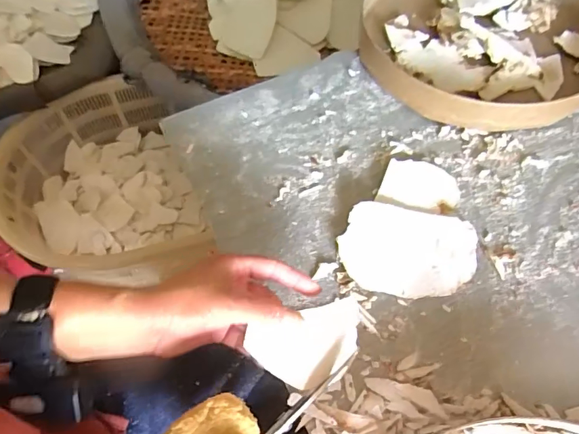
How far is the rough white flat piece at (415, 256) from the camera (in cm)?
45.2
